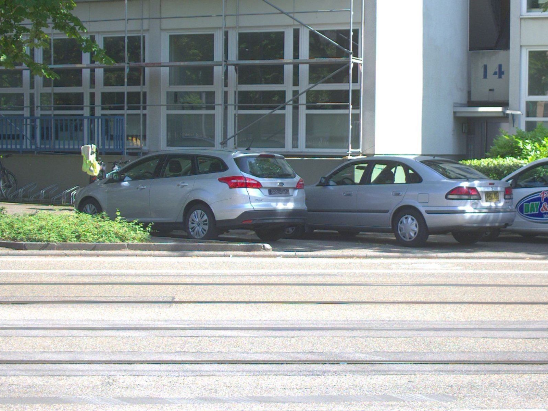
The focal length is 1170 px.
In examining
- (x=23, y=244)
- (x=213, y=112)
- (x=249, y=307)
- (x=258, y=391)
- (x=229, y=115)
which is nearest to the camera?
(x=258, y=391)

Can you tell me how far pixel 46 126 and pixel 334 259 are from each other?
1381cm

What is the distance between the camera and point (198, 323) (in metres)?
10.2

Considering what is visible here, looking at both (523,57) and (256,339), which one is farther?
(523,57)

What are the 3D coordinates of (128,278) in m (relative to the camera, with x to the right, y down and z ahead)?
(-1.70, 0.85, 13.80)

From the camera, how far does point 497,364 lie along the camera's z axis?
838 centimetres

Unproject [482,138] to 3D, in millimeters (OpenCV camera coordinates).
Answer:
(5907, -1883, 33254)

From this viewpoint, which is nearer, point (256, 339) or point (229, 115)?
point (256, 339)

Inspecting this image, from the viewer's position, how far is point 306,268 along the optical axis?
1532cm

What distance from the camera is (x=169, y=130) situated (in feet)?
93.4

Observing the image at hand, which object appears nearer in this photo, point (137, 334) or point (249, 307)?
point (137, 334)

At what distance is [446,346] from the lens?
9.14 metres

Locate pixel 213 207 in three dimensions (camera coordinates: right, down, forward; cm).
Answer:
(-94, 3, 1824)

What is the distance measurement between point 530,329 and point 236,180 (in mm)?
8357

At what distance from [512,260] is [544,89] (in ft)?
58.2

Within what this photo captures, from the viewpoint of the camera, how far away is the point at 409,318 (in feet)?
34.6

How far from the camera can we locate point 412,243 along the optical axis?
18.2 m

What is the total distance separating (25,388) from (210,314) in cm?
324

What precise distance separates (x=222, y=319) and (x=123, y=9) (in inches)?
775

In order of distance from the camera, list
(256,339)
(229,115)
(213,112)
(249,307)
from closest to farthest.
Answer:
(256,339)
(249,307)
(229,115)
(213,112)

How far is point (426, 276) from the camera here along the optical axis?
553 inches

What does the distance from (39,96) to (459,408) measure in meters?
24.3

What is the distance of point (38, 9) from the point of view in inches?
729
